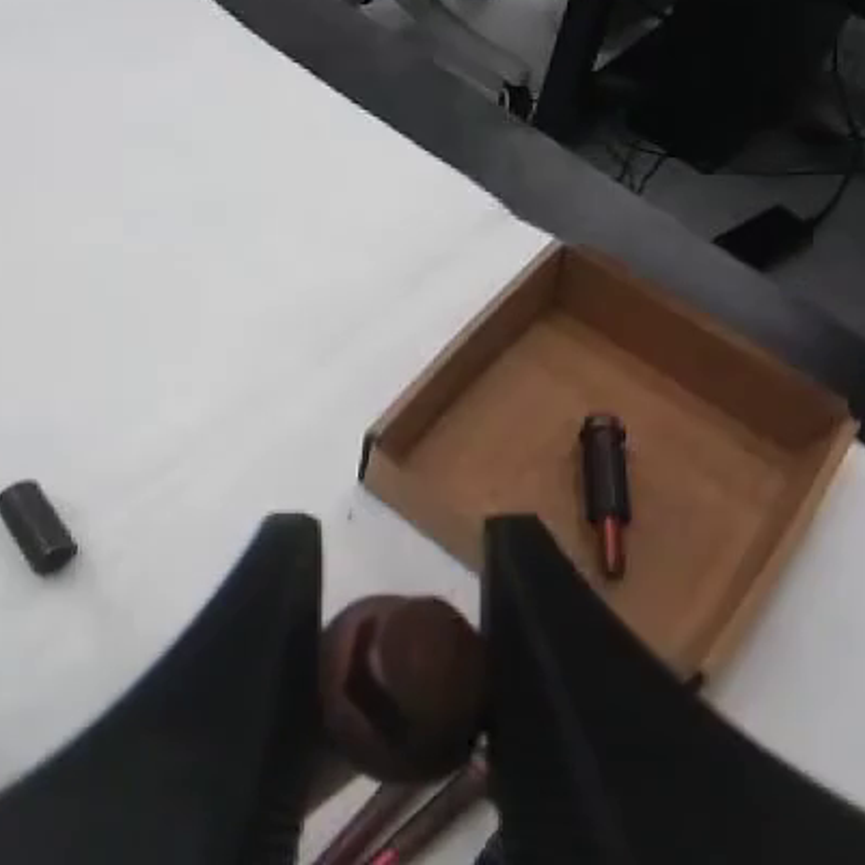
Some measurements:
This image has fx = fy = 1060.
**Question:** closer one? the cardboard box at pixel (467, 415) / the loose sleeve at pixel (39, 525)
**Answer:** That's the loose sleeve.

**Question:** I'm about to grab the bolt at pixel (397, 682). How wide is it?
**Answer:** About 0.7 inches across.

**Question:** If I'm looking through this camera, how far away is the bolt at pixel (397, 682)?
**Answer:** Its depth is about 4.2 inches.

